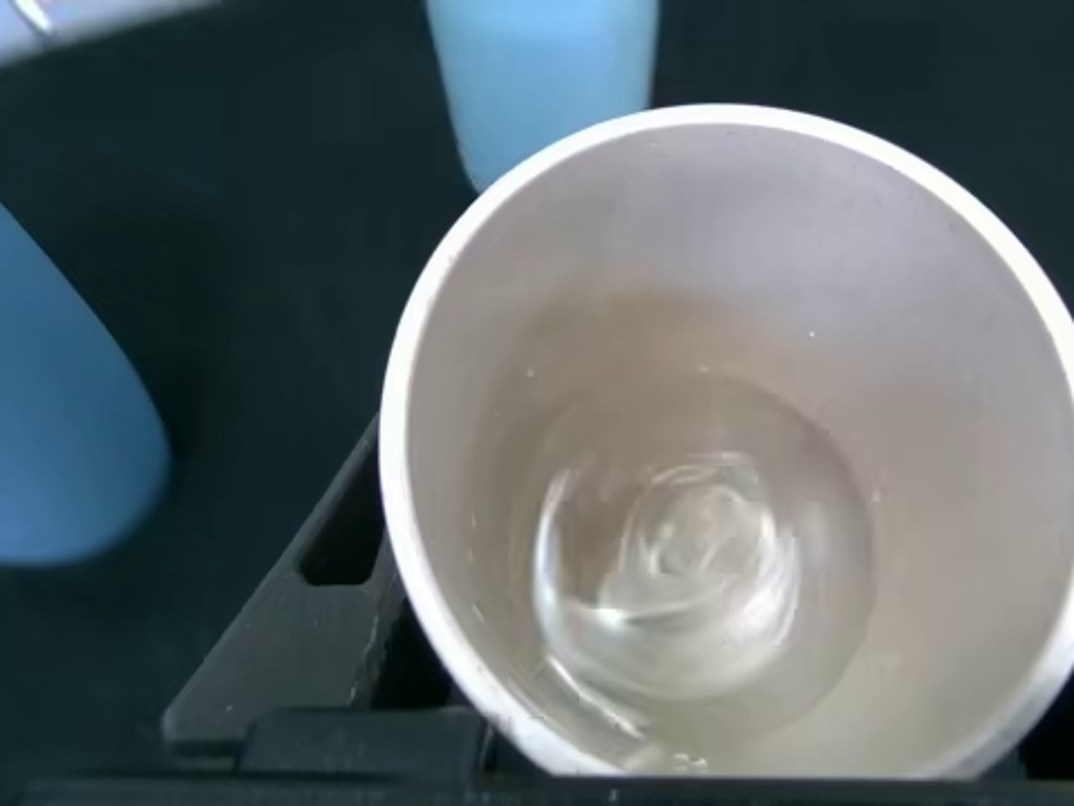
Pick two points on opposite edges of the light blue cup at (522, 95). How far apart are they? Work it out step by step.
True size ≈ 6.2 cm
Endpoints: (448, 95), (649, 95)
Size in pixels = 649 - 448 = 201 px
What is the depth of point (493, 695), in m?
0.062
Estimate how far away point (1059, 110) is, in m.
0.319
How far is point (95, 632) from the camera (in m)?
0.195
